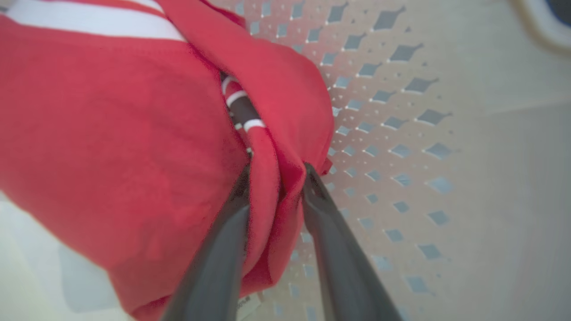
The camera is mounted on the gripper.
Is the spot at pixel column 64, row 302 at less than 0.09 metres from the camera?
No

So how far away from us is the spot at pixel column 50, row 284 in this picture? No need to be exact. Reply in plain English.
Seen from the camera, the spot at pixel column 50, row 284 lies at a depth of 0.12 metres.

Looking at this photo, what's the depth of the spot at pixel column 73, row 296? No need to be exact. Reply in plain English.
Measured from the camera, the spot at pixel column 73, row 296 is 0.13 metres away.

